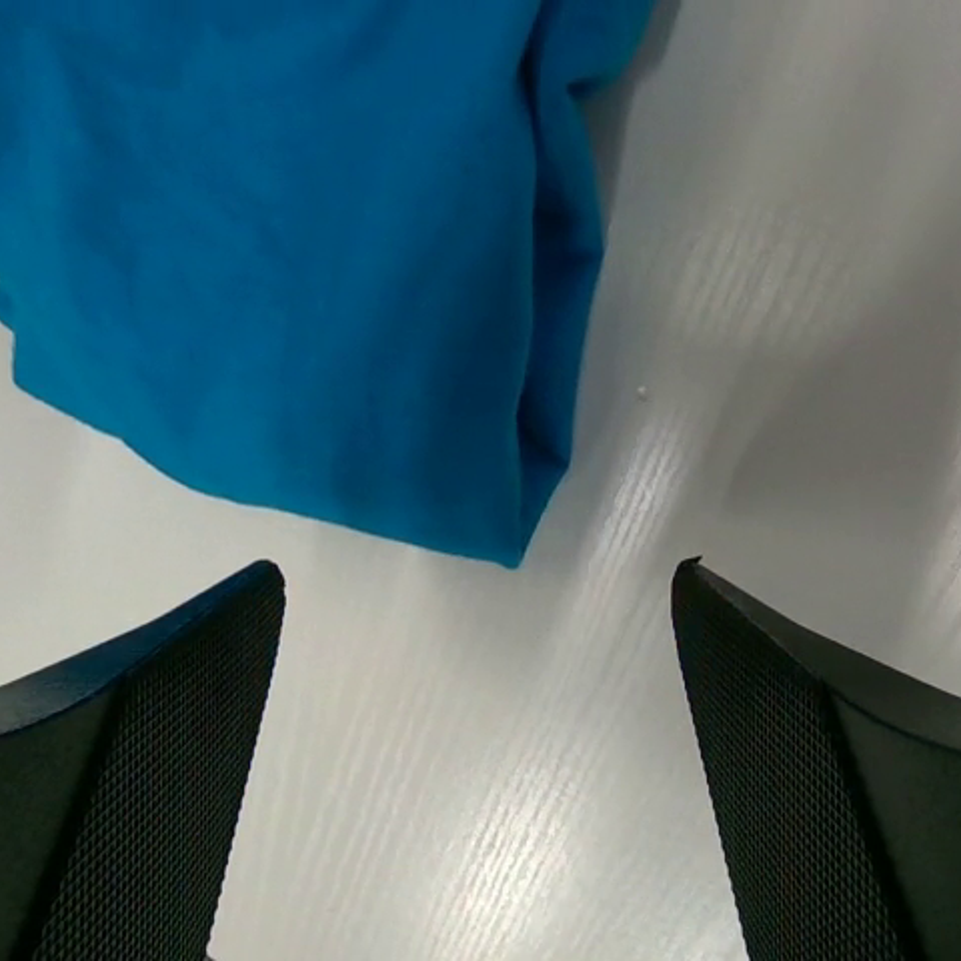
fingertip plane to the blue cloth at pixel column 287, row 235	2.1 inches
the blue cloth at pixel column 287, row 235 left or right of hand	left
